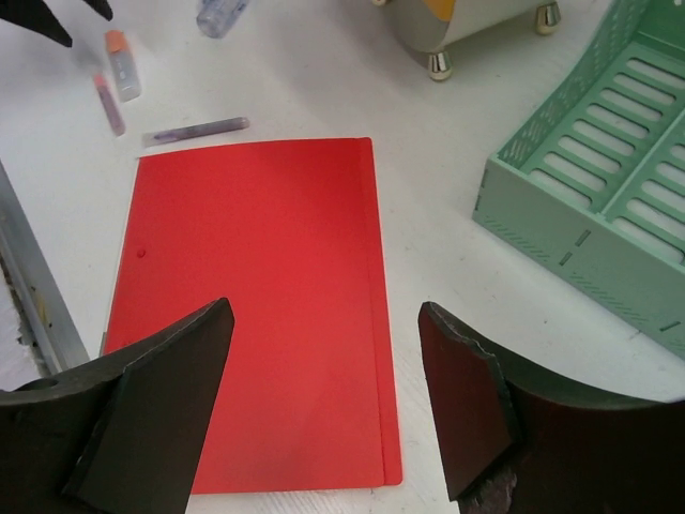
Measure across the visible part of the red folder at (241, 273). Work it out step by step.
Physical span ~ 31.7 cm
Opposite edges: (230, 146), (261, 490)
Span in pixels = sqrt((261 - 230)**2 + (490 - 146)**2) = 345 px
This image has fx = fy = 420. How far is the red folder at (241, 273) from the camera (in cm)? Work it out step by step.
Distance = focal length * physical span / span in pixels = 420 * 31.7 / 345 = 38.6 cm
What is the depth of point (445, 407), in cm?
11.3
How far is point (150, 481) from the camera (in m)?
0.087
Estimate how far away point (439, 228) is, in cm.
37.3
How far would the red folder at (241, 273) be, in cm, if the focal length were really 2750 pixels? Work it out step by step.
Distance = focal length * physical span / span in pixels = 2750 * 31.7 / 345 = 252.7 cm
